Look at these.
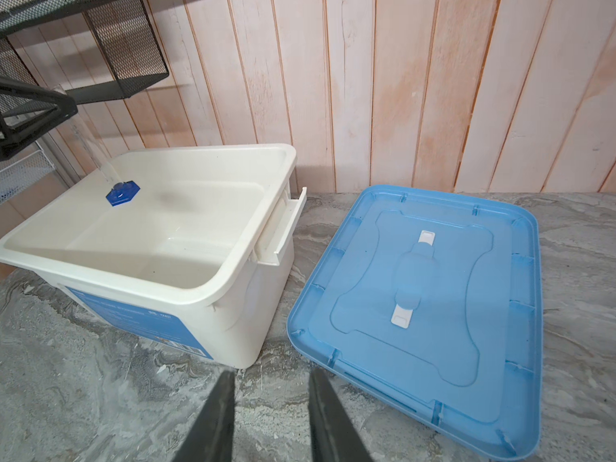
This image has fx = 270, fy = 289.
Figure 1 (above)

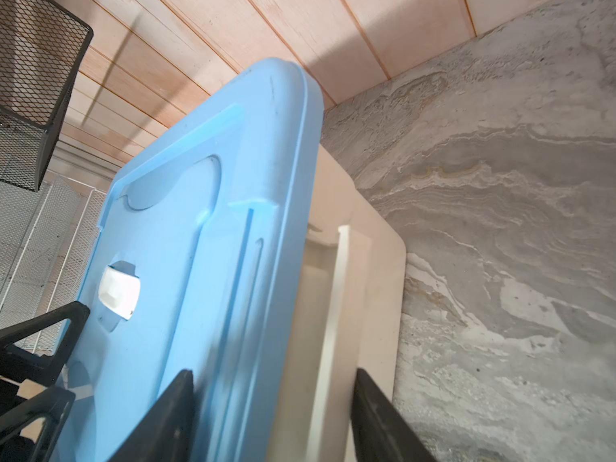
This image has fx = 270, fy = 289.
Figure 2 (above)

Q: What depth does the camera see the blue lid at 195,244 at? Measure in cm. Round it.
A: 12
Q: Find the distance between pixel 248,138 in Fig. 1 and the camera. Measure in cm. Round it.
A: 52
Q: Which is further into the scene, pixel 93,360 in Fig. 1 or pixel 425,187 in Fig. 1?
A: pixel 425,187 in Fig. 1
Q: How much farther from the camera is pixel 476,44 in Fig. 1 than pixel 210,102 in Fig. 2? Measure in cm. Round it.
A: 24
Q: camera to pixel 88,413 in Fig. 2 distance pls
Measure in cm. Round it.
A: 15
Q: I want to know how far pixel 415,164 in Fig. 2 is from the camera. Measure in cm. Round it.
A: 27
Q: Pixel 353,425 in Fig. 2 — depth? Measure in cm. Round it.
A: 9
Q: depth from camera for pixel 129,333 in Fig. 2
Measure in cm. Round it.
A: 14
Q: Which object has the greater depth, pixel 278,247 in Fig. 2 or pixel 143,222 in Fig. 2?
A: pixel 143,222 in Fig. 2
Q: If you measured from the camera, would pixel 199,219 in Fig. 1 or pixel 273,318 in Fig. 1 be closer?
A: pixel 273,318 in Fig. 1
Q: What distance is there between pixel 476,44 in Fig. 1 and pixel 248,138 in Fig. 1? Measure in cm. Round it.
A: 37
